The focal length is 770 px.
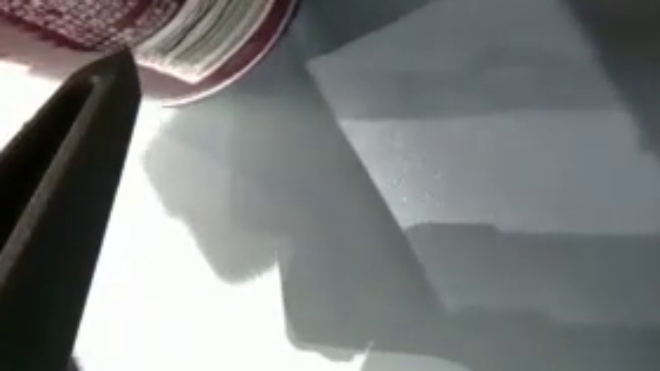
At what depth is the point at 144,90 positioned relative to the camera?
0.559 ft

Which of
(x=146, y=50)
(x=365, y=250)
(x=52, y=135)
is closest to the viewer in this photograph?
(x=52, y=135)

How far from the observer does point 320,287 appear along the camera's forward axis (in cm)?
17.5

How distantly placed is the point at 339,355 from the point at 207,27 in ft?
0.251

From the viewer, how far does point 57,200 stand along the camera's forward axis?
0.308 ft

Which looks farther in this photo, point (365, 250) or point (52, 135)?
point (365, 250)

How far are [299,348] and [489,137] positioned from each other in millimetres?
63

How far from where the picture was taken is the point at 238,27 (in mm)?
160

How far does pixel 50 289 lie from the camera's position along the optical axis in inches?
3.70

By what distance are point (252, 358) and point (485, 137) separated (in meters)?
0.072

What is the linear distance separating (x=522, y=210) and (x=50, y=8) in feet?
0.334

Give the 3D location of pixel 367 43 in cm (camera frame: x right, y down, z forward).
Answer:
(0.9, -3.3, 17.3)

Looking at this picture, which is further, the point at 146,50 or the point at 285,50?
the point at 285,50

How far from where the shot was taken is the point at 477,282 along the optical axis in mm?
166

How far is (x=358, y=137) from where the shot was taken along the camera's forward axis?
0.569ft

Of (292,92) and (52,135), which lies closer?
(52,135)

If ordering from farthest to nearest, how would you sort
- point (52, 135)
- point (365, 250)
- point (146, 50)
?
point (365, 250) > point (146, 50) > point (52, 135)

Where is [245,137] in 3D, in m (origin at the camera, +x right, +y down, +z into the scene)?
(-0.019, -0.012, 0.180)

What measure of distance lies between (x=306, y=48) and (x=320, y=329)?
6.4cm

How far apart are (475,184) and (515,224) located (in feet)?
0.040

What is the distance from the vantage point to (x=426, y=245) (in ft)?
0.555

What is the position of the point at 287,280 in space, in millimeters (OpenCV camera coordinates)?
(-9, 21, 177)

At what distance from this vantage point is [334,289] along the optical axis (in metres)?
0.174
